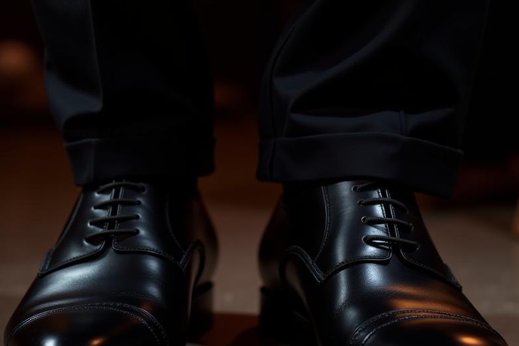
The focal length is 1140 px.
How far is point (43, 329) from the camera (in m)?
0.610
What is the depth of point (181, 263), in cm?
68.8
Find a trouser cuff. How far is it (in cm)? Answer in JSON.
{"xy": [360, 161], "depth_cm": 67.3}
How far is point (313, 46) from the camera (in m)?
0.703
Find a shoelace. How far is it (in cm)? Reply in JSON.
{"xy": [388, 219], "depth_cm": 65.6}
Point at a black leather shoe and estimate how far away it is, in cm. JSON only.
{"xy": [382, 307], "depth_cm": 62.1}
